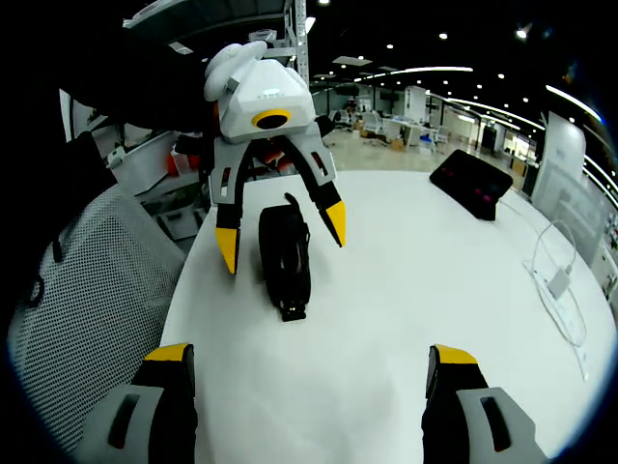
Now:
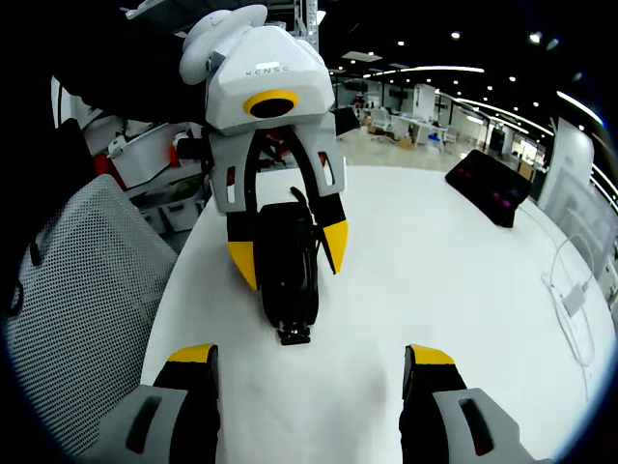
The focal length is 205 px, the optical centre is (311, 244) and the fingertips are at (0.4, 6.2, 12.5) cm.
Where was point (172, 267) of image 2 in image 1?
[181, 268]
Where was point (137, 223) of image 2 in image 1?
[150, 228]
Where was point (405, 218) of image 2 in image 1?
[389, 216]
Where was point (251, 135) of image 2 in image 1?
[248, 142]
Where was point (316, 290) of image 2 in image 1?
[308, 274]
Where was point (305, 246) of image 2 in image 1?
[298, 238]
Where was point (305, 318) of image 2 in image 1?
[302, 297]
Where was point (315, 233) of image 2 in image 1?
[306, 228]
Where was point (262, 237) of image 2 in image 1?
[262, 231]
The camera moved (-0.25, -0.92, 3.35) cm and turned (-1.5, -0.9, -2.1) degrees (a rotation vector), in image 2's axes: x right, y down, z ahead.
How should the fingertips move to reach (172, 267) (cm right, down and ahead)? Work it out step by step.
In image 1: (181, 268)
Lens distortion: too large to triangulate
Depth by eye ≈ 24.3 cm
Right of the camera ≈ -19.9 cm
Down from the camera ≈ 3.2 cm
From the fingertips = (right, down, depth) − fingertips = (-19.9, 3.2, 24.3) − (0.4, 6.2, 12.5) = (-20.3, -3.0, 11.8) cm
Would closing now pinch that exact spot? no
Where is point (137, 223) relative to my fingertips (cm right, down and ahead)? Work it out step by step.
In image 1: (150, 228)
Lens distortion: too large to triangulate
Depth by eye ≈ 20.0 cm
Right of the camera ≈ -23.3 cm
Down from the camera ≈ -2.8 cm
From the fingertips = (right, down, depth) − fingertips = (-23.3, -2.8, 20.0) − (0.4, 6.2, 12.5) = (-23.7, -9.0, 7.5) cm
Would closing now pinch that exact spot? no
